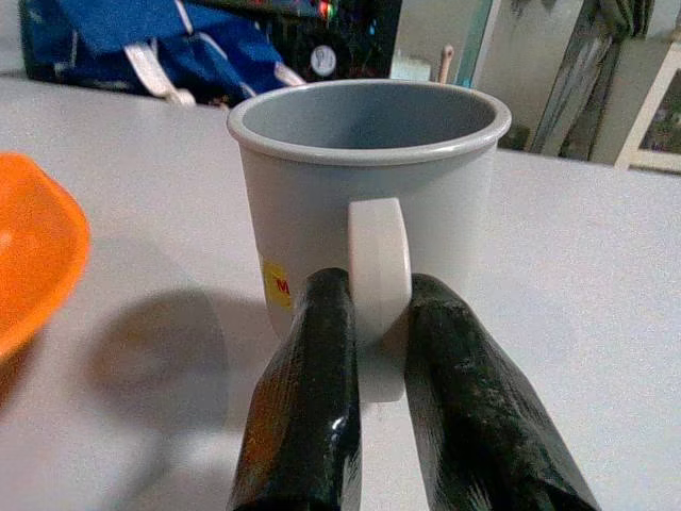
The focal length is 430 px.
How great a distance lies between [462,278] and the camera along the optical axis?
0.14 metres

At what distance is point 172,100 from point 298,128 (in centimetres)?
45.2

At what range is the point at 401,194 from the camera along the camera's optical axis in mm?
104

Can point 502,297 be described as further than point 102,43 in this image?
No

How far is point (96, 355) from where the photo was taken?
0.17 m

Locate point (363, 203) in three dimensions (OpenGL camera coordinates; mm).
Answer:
(6, 11, -99)

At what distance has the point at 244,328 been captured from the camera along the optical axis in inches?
7.44

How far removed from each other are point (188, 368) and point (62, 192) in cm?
10.3

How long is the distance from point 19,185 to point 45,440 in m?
0.12

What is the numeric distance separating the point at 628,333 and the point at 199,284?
214mm

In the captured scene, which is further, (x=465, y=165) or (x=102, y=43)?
(x=102, y=43)

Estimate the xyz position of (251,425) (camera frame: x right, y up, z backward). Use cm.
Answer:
(-1.3, -2.5, -6.2)

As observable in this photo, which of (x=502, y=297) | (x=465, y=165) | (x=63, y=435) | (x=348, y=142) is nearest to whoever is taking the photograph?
(x=465, y=165)

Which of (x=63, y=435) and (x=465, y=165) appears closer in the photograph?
(x=465, y=165)

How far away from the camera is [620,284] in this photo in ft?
0.83

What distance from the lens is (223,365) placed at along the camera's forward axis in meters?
0.17

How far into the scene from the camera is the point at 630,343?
0.671ft

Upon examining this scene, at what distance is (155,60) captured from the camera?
609mm

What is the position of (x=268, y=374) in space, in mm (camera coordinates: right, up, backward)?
(-11, -20, -68)

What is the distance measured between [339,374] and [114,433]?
0.381ft

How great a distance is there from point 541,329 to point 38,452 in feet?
0.68

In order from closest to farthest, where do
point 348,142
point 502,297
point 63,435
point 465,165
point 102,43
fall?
point 465,165
point 63,435
point 348,142
point 502,297
point 102,43

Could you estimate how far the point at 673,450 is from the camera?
0.15 m
